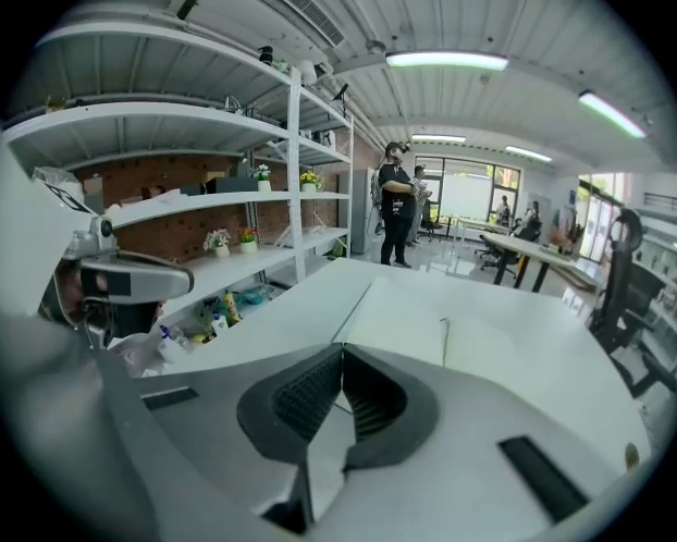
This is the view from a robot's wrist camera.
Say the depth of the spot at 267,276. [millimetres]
Around 1715 millimetres.
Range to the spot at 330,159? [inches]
Around 63.1 inches.
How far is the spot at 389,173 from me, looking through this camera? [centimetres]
Around 154.3 centimetres.
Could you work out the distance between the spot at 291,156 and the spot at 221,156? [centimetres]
Around 69.5 centimetres.
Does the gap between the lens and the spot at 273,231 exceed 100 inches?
Nope.
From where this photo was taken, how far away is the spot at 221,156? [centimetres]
Around 103.5 centimetres.
